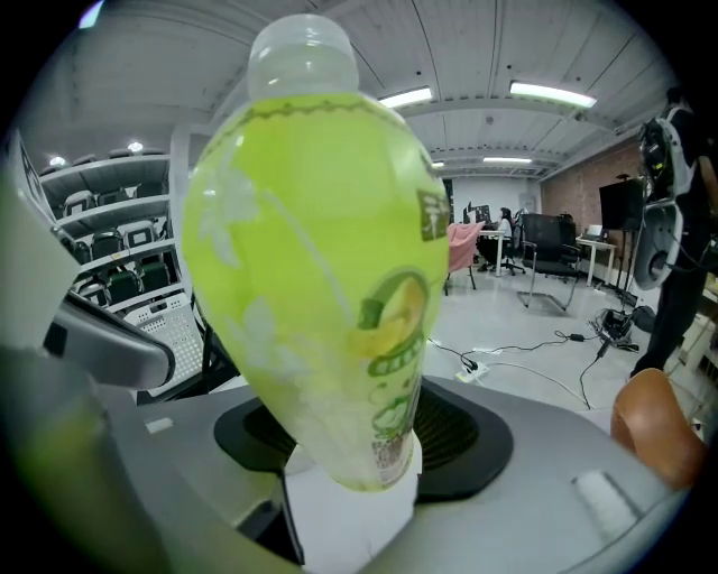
(1) The spot at (218, 342) to the spot at (472, 219), how far? I need it in centimeters. Reply in plain English.
Solution: The spot at (472, 219) lies at a distance from the spot at (218, 342) of about 328 centimetres.
(2) For this image, is the spot at (462, 287) less than 400 centimetres away from the camera? Return a boolean.
Solution: True
(3) How far apart are the spot at (509, 286) and the spot at (505, 280) in real space, point to point? I need it in centimeters. Reply in plain English.
Solution: The distance of the spot at (509, 286) from the spot at (505, 280) is about 28 centimetres.
(4) Let me know the depth of the spot at (509, 286). I need it in centimeters. Reply in plain English.
Solution: Seen from the camera, the spot at (509, 286) lies at a depth of 188 centimetres.
(5) Depth to the spot at (472, 219), please. I need it in centimeters. Reply in plain English.
Solution: The scene depth at the spot at (472, 219) is 235 centimetres.
